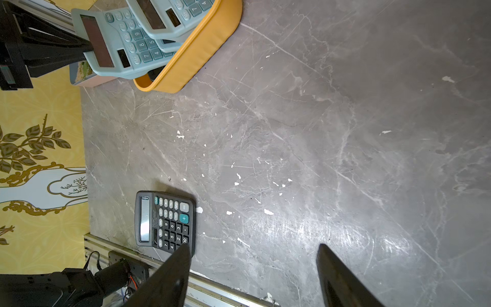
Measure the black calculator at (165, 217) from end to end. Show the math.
True span ≈ 12.1 cm
Edges: (163, 250), (167, 193)
Span in pixels = √((167 − 163)² + (250 − 193)²) = 57 px
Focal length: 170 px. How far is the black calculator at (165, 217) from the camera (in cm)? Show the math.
Depth = focal length × true span / span in pixels = 170 × 12.1 / 57 = 36.1 cm
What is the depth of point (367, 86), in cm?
21.1
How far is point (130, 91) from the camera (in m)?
0.47
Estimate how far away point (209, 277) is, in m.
0.35
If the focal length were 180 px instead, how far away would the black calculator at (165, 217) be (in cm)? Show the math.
Depth = focal length × true span / span in pixels = 180 × 12.1 / 57 = 38.2 cm
